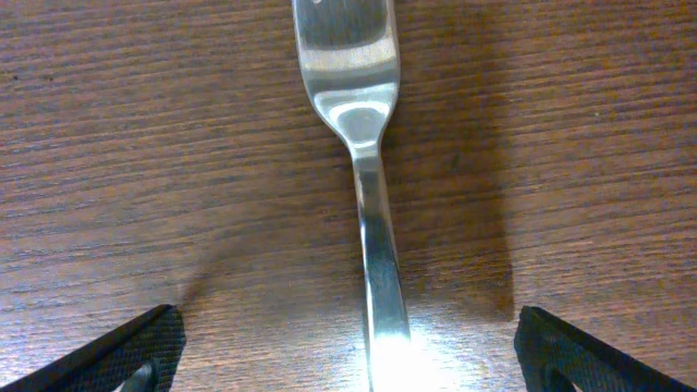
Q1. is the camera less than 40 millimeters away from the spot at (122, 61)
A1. no

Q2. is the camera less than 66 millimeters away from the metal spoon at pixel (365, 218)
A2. no

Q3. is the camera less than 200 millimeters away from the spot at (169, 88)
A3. yes

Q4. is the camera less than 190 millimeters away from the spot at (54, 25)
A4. yes

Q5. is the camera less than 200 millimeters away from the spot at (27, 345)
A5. yes

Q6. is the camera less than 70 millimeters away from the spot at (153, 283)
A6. no

